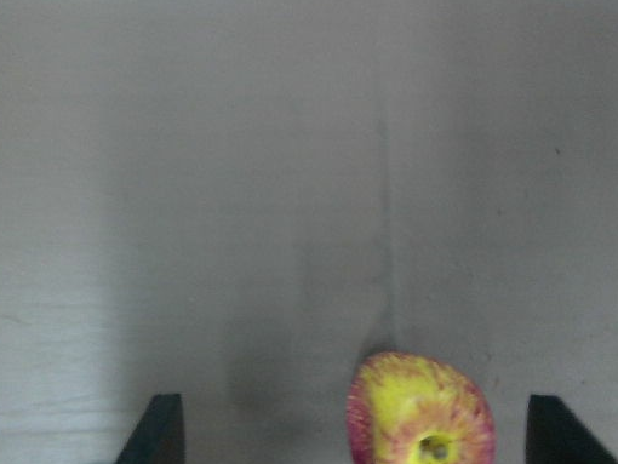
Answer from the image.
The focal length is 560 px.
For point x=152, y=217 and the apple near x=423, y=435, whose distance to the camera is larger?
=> I think point x=152, y=217.
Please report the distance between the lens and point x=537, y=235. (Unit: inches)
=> About 13.1in from the camera.
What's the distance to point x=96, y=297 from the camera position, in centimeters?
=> Close to 31.6cm.
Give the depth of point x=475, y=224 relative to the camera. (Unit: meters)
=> Somewhere near 0.331m.
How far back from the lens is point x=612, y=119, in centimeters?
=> 34.0cm or so.
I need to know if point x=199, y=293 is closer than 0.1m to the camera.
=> no
